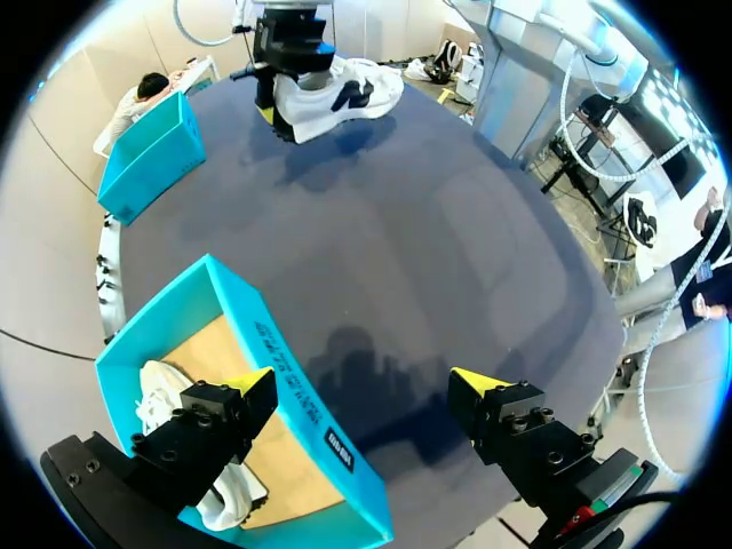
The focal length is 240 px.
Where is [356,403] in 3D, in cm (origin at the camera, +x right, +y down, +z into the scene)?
(-1.1, 17.4, 31.1)

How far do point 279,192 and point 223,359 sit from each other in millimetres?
316

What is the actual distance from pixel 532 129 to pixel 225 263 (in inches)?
40.59

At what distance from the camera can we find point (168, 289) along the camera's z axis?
0.700ft

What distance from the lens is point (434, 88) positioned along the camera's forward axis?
1851mm

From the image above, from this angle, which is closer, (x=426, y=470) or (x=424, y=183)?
(x=426, y=470)

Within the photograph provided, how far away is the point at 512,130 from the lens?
647 millimetres

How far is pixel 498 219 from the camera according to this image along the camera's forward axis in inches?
16.25

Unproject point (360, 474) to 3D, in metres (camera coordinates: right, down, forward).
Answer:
(-0.004, 0.232, 0.221)

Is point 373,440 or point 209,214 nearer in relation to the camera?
point 373,440

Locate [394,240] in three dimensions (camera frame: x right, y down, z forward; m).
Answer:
(0.049, -0.064, 0.392)

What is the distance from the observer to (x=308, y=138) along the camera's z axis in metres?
0.336

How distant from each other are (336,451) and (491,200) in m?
0.500

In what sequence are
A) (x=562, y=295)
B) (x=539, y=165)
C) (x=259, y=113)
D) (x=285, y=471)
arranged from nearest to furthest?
(x=285, y=471) → (x=562, y=295) → (x=259, y=113) → (x=539, y=165)

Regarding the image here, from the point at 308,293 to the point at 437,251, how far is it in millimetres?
219

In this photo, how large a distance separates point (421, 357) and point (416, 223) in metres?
0.222

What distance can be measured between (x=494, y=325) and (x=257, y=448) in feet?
1.388

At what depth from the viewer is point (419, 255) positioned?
0.384 meters

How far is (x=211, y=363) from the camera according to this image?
0.316 meters

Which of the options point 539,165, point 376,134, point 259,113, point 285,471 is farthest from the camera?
point 539,165

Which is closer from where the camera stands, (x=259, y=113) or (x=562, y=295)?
(x=562, y=295)

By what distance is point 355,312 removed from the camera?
353mm

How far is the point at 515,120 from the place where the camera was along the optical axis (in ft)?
1.974
